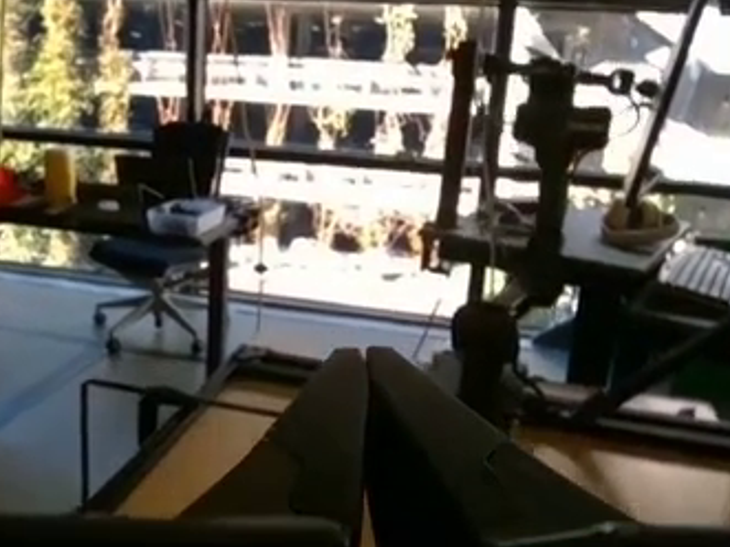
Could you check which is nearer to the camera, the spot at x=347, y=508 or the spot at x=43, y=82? the spot at x=347, y=508
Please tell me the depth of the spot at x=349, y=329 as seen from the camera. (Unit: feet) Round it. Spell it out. twelve feet
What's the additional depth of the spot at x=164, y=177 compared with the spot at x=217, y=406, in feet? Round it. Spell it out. five feet
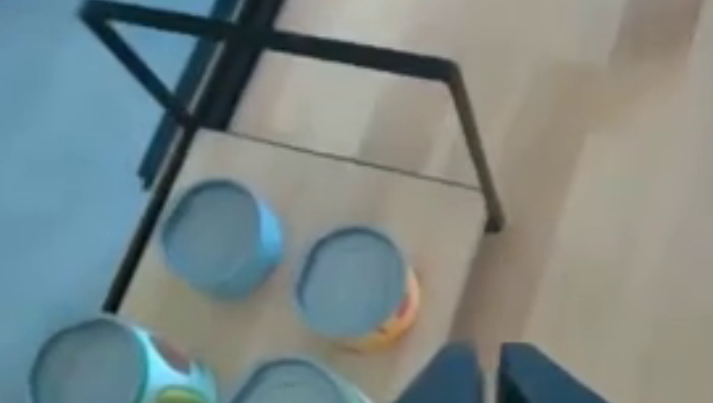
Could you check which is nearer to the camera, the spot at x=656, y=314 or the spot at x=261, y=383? the spot at x=261, y=383
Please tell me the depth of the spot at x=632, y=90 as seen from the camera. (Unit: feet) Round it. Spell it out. two feet
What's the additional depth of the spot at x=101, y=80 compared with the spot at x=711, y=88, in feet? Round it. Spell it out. four feet
